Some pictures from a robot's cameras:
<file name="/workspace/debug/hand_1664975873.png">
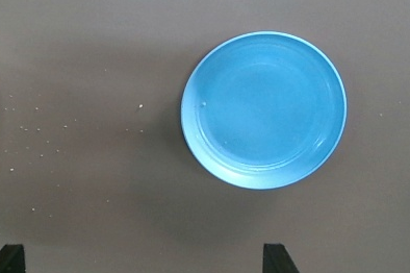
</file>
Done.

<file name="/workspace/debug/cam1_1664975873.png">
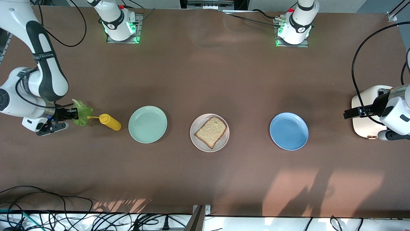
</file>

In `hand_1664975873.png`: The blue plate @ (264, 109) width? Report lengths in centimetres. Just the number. 20.0
